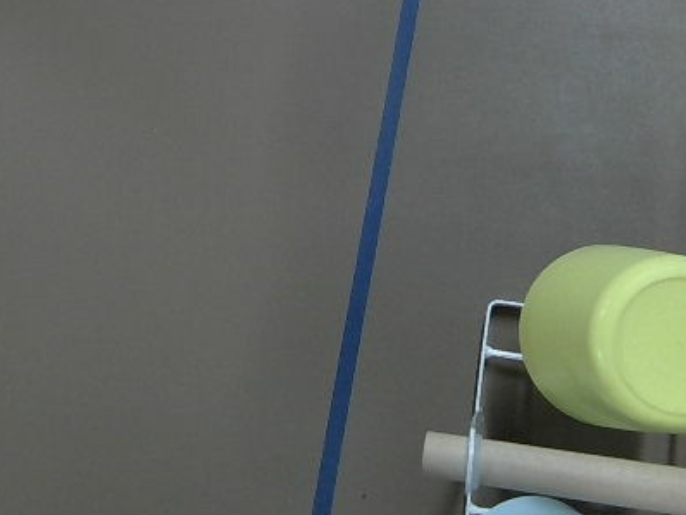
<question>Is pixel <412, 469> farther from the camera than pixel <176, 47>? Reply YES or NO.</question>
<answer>NO.</answer>
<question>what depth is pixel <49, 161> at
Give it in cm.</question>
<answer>48.7 cm.</answer>
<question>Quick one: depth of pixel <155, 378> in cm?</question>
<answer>45.3 cm.</answer>
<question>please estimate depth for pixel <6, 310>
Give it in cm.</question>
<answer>47.7 cm.</answer>
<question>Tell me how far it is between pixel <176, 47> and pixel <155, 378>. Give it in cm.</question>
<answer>19.7 cm.</answer>
